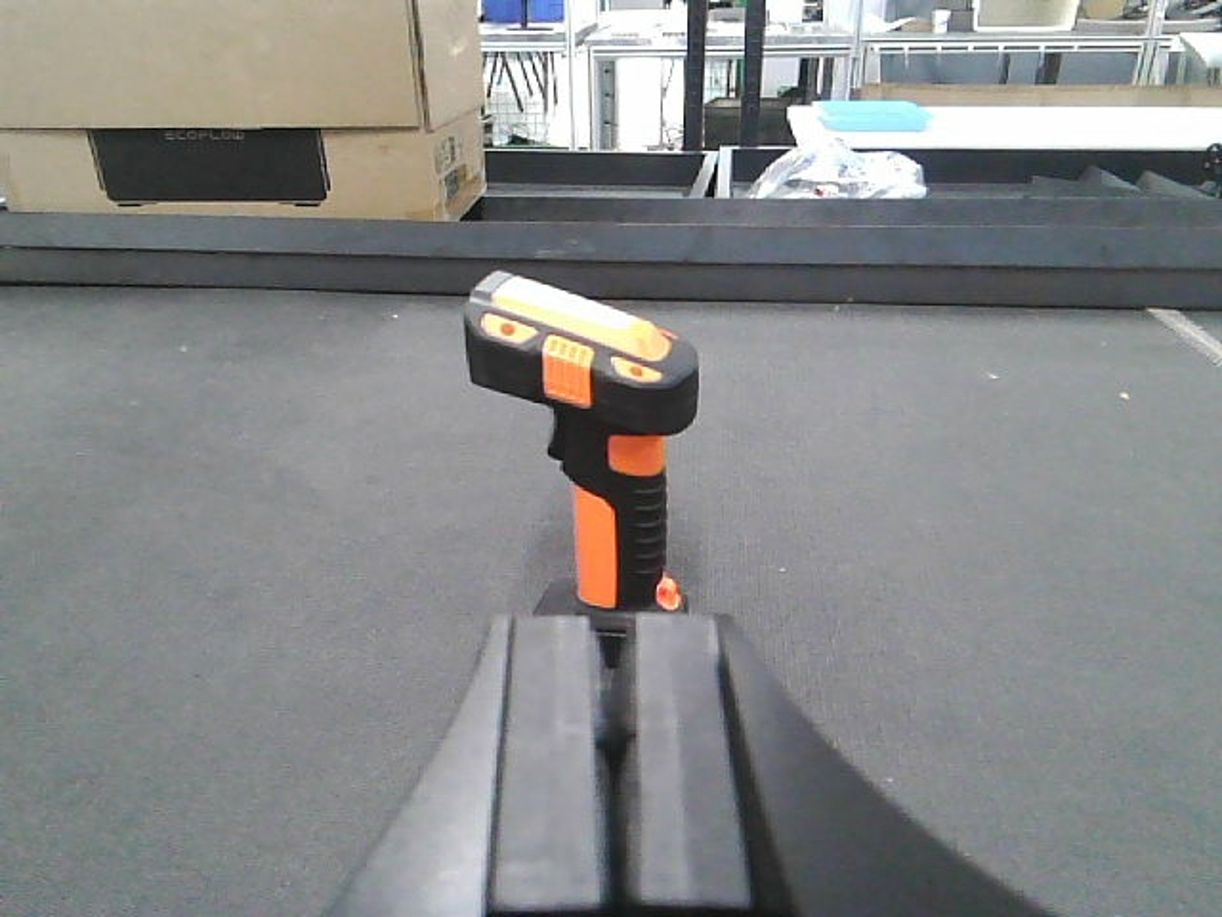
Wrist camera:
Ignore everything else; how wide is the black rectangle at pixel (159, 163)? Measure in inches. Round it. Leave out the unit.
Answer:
3
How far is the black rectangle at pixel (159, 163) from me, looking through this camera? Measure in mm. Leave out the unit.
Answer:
983
